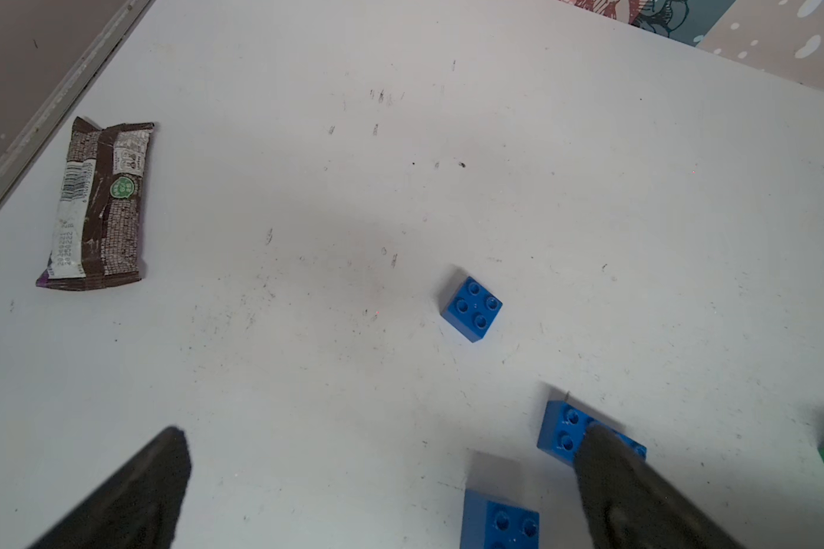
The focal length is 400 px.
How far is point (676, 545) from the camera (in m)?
0.065
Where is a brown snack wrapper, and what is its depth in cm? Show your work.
Position in the image: (99, 204)
Opposite edges: (87, 289), (102, 129)
Size in pixels = sqrt((102 - 87)^2 + (289 - 129)^2) = 161 px
True size: about 11.5 cm
Depth = focal length * true size / size in pixels = 400 * 11.5 / 161 = 28.6 cm
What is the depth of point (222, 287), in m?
0.288
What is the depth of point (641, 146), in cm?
40.2
